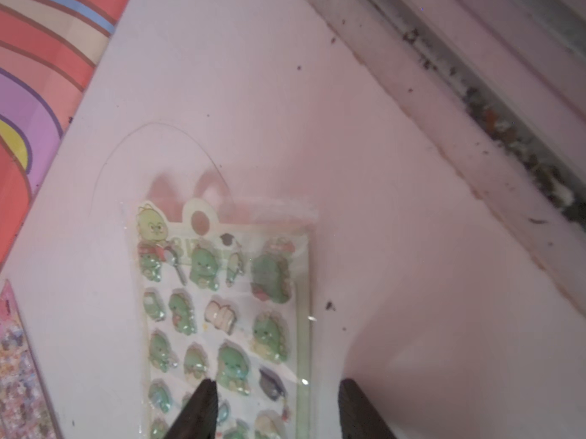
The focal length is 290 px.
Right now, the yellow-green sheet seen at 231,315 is 42 millimeters from the gripper tips.
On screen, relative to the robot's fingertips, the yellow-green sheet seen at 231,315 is higher.
